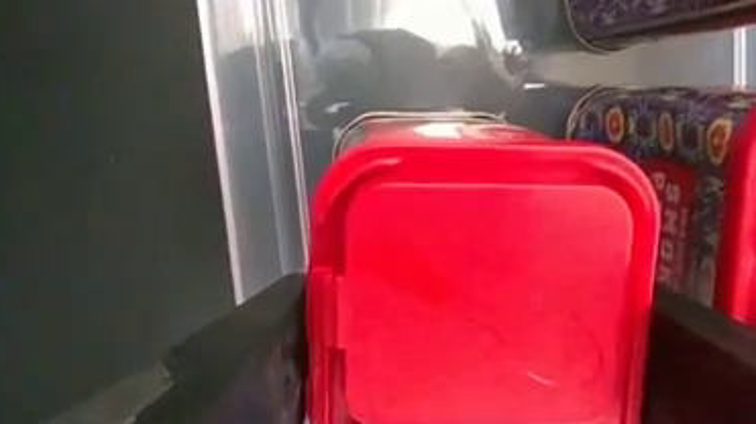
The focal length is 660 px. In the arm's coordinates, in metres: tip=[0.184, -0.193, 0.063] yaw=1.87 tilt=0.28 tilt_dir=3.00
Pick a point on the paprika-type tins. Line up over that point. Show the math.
Paprika-type tins: at (481, 353)
Spot straight below the gripper: (474, 301)
Error right in the image: about -0.004 m
Error up in the image: about 0.000 m
Image right, in the arm's axes = (cos(yaw), sin(yaw)) = (cos(1.87), sin(1.87)) = (-0.295, 0.956)
Image up, in the arm's axes = (-sin(yaw), cos(yaw)) = (-0.956, -0.295)
Move = error right * image right + error up * image up = -0.004 * (-0.295, 0.956) + 0.000 * (-0.956, -0.295) = (0.001, -0.004) m
New position = tip + move = (0.184, -0.193) + (0.001, -0.004) = (0.185, -0.197) m
Length of the move = sqrt(0.001^2 + (-0.004)^2) = 0.004 m
Lined up before the move (within 0.02 m)? 0.004 < 0.02, so yes
